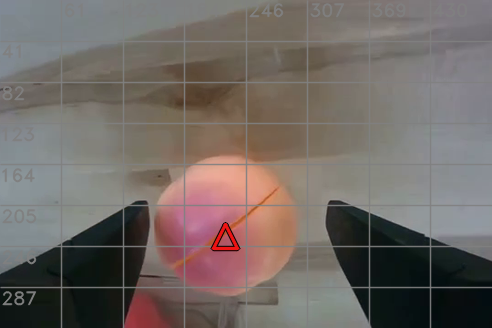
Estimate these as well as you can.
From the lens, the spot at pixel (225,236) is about 9 cm away.
